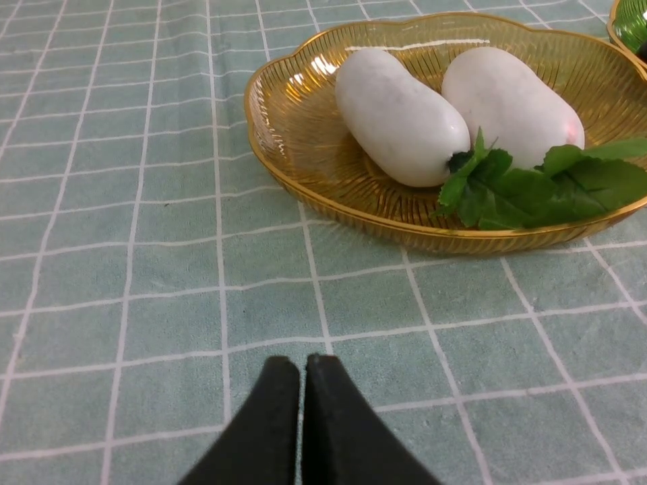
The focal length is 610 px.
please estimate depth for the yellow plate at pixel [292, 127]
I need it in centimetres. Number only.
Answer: 40.0
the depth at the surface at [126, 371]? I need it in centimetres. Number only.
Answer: 26.3
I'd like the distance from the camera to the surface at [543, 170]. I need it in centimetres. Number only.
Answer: 30.2
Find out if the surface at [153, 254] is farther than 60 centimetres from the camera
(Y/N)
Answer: N
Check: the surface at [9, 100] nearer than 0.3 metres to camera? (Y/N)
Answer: N
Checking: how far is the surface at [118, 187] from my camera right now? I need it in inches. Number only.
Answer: 14.4
